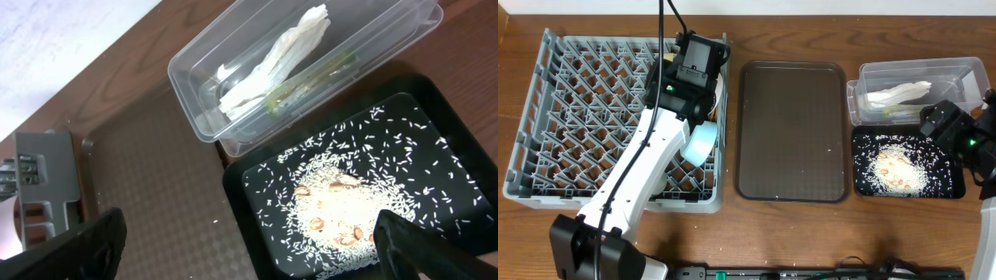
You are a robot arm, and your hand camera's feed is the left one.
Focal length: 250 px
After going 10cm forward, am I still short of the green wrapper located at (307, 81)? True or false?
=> true
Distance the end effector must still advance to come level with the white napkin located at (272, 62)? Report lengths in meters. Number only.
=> 0.298
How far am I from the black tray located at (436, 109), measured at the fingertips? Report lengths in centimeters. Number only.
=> 28.3
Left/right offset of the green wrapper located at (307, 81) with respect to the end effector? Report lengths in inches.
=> 3.0 to the right
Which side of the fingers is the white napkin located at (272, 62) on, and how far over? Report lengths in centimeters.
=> 3.5 to the right
